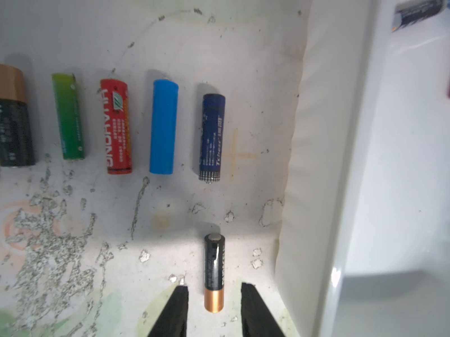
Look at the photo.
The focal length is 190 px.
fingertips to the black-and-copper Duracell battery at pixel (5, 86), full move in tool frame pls left by 10.5cm / up by 8.4cm / forward by 4.2cm
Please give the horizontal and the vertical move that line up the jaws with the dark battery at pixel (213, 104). left by 0.1cm / up by 7.5cm
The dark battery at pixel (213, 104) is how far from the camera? 10.6cm
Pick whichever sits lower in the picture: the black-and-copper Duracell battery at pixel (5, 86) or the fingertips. the fingertips
